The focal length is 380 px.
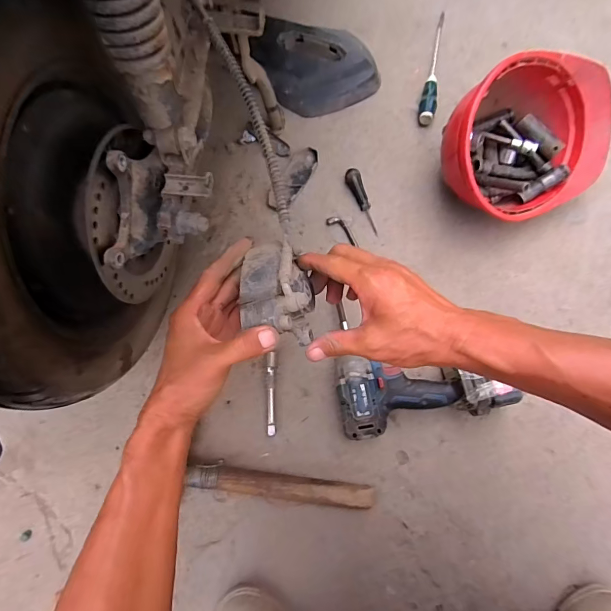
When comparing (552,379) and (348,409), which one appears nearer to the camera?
(552,379)

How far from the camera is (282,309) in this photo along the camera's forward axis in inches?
12.65

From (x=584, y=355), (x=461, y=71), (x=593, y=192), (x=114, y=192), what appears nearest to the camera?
(x=584, y=355)

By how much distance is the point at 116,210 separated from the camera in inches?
13.76

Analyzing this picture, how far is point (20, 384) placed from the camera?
0.995 ft

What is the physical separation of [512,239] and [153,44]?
597 mm

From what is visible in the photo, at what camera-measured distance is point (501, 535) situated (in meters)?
0.516

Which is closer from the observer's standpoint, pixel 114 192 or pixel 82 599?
pixel 82 599

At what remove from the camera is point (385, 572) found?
50.6 cm

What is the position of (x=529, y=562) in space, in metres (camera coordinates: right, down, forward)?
(0.307, 0.353, 0.504)

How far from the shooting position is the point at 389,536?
0.519 metres

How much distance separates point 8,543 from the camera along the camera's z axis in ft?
1.762

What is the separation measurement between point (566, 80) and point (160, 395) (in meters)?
0.692

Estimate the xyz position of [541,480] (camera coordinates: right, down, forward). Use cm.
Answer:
(33.6, 24.9, 52.5)

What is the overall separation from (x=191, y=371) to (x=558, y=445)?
1.792 feet

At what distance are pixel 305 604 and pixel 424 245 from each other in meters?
0.557

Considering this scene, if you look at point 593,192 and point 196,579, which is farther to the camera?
point 593,192

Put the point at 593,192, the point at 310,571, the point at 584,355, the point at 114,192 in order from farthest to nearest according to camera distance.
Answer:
1. the point at 593,192
2. the point at 310,571
3. the point at 114,192
4. the point at 584,355

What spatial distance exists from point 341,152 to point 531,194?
32.7 cm

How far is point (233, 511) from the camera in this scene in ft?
1.752

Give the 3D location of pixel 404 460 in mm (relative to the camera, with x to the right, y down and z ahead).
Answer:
(146, 230, 548)

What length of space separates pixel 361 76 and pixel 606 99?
391mm

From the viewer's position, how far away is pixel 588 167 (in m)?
0.594
